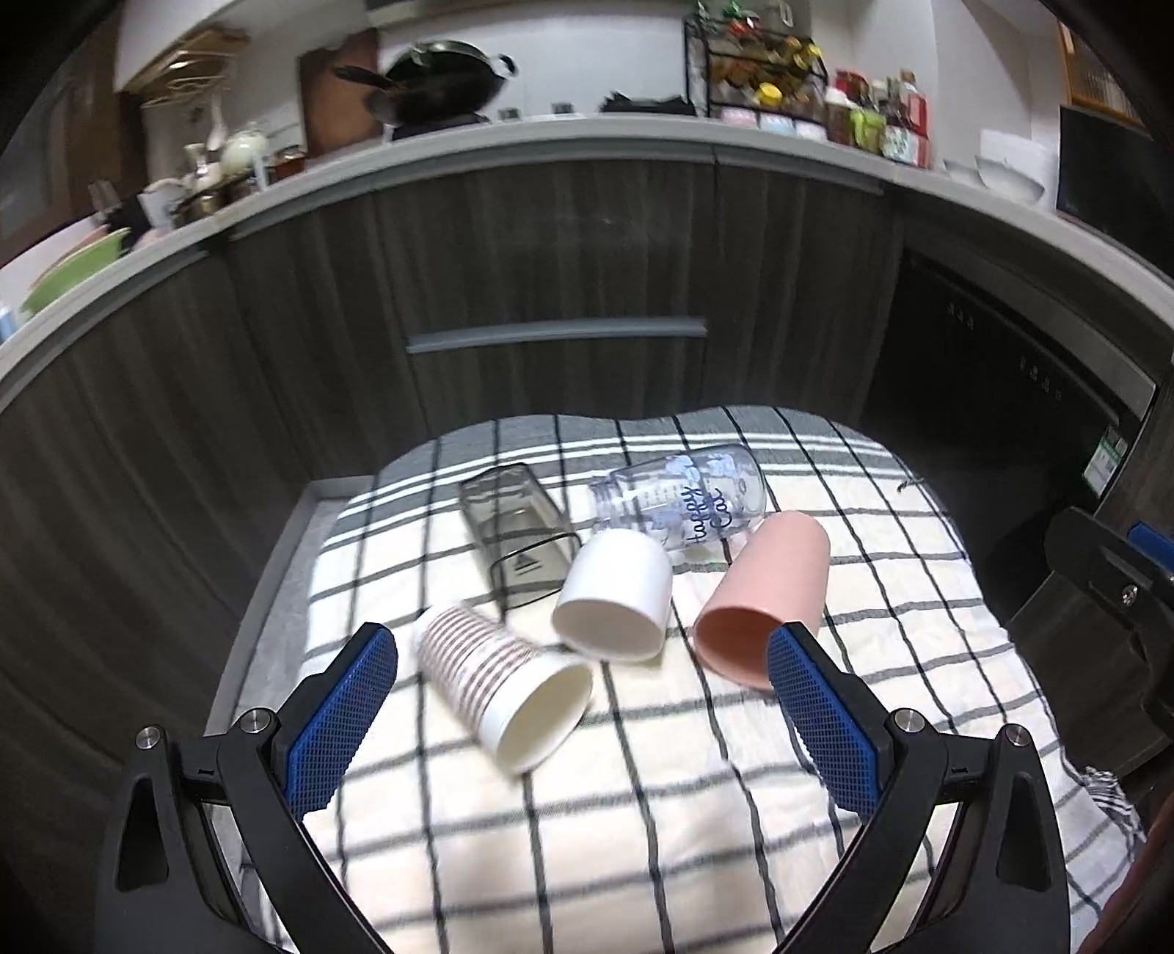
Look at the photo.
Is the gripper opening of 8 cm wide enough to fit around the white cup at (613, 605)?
Yes
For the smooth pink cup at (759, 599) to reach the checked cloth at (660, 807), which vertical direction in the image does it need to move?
down
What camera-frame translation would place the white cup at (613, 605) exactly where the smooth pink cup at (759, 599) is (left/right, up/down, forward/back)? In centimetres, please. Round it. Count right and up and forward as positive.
[8, 0, -1]
